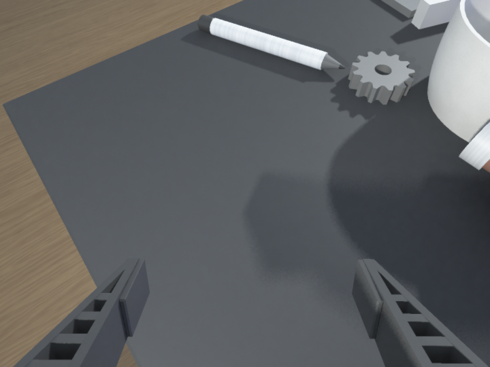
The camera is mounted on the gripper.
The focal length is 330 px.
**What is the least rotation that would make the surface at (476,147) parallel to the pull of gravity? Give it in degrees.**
18°.

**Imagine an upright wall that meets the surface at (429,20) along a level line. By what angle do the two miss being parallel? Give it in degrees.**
0°.

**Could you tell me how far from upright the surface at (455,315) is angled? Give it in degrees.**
90°.

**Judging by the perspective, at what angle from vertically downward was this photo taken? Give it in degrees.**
34°.

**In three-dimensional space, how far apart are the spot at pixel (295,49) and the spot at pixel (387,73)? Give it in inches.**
3 inches.

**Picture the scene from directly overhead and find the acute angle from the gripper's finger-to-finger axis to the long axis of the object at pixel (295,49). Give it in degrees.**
30°.

